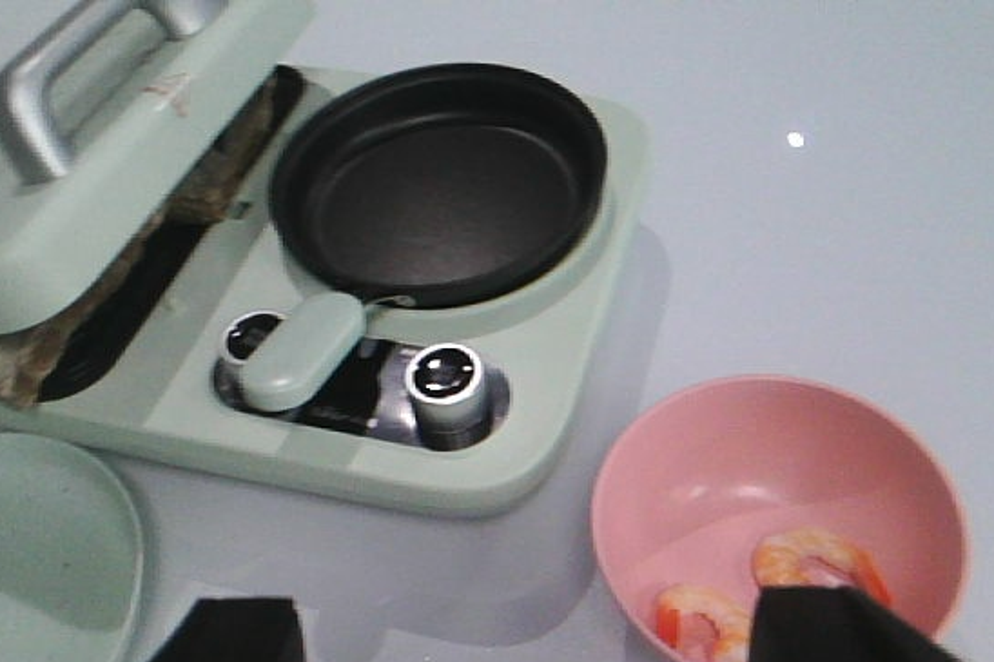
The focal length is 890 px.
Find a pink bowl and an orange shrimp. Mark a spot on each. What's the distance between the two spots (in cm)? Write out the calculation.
Pink bowl: pixel (737, 461), depth ≈ 38.5 cm
Orange shrimp: pixel (802, 557), depth ≈ 36.8 cm
Gap in the image plane ≈ 4.5 cm
Depth gap = 38.5 - 36.8 = 1.7 cm
Total distance = √(gap in the image plane² + depth gap²) = √(4.5² + 1.7²) = 4.8 cm
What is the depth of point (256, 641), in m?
0.092
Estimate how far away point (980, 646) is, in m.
0.352
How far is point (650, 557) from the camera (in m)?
0.374
